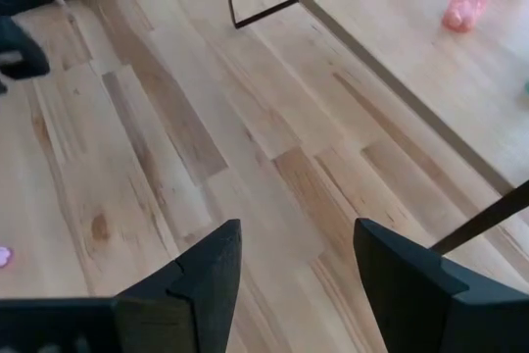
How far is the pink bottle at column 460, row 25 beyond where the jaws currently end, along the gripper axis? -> Counting only the direction the gripper points, the pink bottle at column 460, row 25 is ahead of the jaw tips by 15.9 centimetres.
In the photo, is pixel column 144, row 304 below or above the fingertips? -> Pixel column 144, row 304 appears below the fingertips in the photo.
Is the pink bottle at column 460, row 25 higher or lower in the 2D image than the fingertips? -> The pink bottle at column 460, row 25 is higher in the 2D image.
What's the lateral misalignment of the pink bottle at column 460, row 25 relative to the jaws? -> The lateral shift required before the jaws line up with the pink bottle at column 460, row 25 is 12.7 centimetres right.
